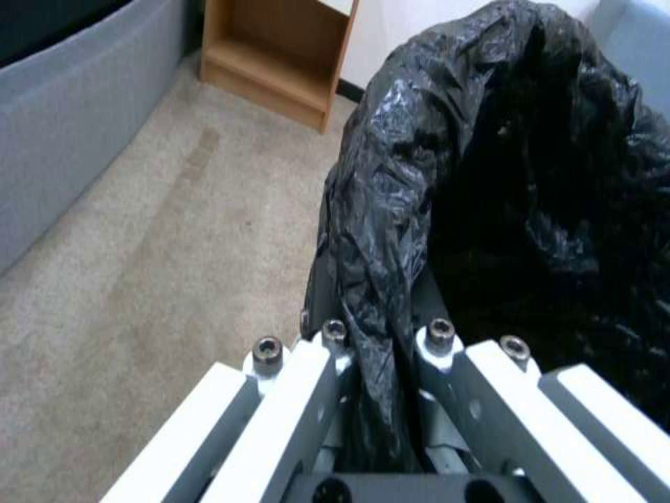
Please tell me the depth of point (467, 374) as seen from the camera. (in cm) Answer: It's about 8.1 cm away.
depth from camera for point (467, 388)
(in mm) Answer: Its depth is about 81 mm.
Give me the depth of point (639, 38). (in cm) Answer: The camera is 112.0 cm from point (639, 38).
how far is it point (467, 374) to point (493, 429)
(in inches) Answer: I get 0.4 in.
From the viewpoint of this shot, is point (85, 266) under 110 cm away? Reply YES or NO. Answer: YES
